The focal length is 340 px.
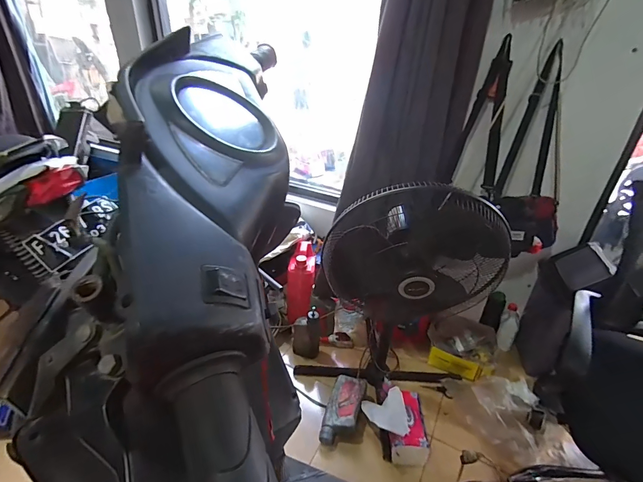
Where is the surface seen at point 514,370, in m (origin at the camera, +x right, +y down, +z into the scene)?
(0.749, 0.505, 1.323)

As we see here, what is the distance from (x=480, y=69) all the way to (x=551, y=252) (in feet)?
2.306

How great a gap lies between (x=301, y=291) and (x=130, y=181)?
1216 millimetres

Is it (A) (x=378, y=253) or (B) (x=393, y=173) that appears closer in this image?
(A) (x=378, y=253)

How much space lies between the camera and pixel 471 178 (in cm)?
116.7

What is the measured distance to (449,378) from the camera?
1253 millimetres

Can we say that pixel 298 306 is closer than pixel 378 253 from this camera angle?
No

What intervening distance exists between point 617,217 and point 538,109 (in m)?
0.930

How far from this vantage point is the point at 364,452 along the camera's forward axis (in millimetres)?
1049

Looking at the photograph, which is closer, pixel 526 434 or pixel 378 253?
pixel 378 253

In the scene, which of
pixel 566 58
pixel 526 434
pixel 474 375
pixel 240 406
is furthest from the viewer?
pixel 474 375

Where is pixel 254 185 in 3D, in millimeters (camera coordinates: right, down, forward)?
(-50, -41, 252)

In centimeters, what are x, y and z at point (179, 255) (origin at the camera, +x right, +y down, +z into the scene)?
(-7.1, 0.7, 17.1)

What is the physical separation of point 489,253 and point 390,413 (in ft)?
1.929

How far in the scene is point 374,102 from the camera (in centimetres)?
114.6

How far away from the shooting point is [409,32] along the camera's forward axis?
3.387 ft

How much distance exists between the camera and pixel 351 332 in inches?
58.27

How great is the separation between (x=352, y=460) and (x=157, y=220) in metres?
1.090

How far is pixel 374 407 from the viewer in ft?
3.576

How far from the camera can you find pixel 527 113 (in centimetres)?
103.2

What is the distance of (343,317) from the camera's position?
1507mm

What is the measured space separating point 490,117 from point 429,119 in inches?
7.45

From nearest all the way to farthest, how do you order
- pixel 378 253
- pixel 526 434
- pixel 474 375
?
pixel 378 253 < pixel 526 434 < pixel 474 375
